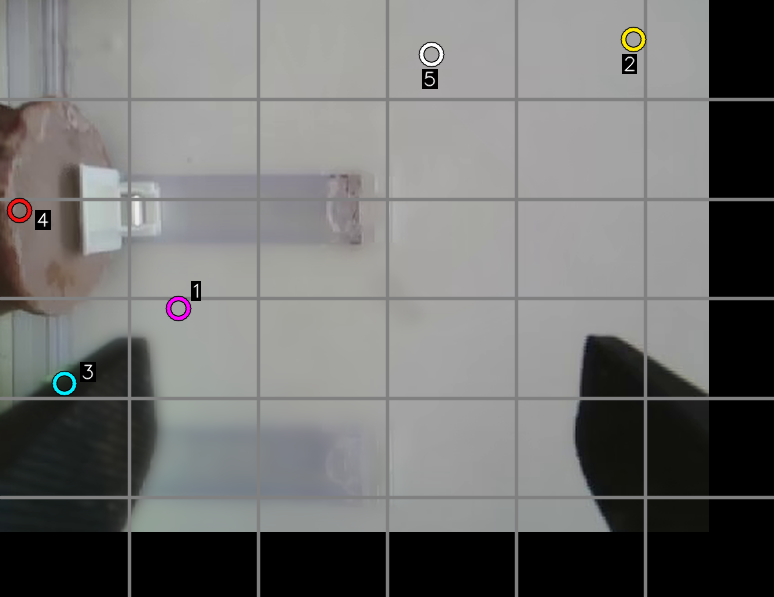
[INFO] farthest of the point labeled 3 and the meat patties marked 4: The meat patties marked 4
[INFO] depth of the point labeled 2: 314 mm
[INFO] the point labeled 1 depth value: 344 mm
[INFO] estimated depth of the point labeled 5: 323 mm
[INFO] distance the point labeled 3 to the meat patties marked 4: 181 mm
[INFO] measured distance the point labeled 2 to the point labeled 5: 95 mm
